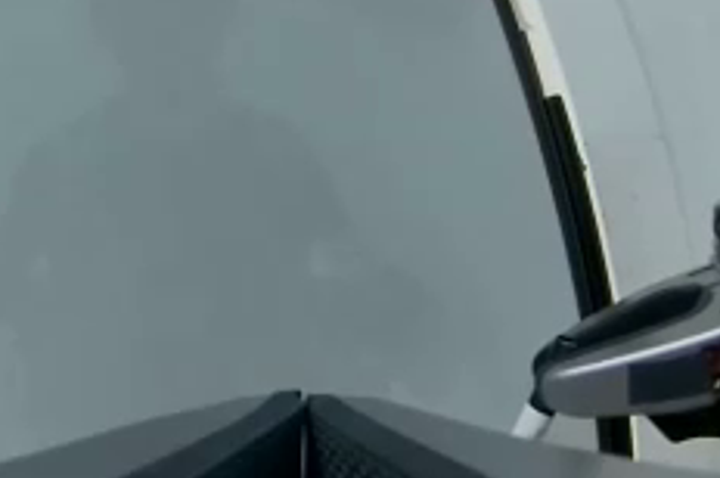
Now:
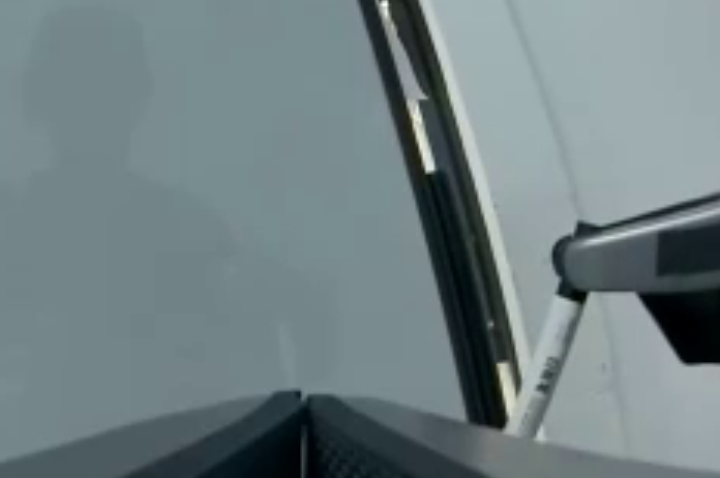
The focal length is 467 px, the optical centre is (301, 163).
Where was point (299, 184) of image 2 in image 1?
[436, 107]
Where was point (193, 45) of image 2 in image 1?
out of view
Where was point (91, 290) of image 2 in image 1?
[259, 204]
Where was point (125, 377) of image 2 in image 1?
[294, 291]
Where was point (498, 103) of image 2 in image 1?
[587, 43]
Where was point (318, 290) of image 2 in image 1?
[458, 209]
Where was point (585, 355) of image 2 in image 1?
hidden
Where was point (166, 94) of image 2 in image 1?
[310, 15]
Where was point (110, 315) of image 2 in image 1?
[277, 229]
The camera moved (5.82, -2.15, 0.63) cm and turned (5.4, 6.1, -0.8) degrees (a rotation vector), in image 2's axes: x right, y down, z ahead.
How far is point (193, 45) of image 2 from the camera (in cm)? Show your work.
Same point in image 1: out of view, so can't triangulate
Depth by eye ≈ 29.3 cm
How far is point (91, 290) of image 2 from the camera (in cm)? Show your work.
Same point in image 1: (259, 204)
Lens distortion: too large to triangulate
Depth by eye ≈ 21.6 cm
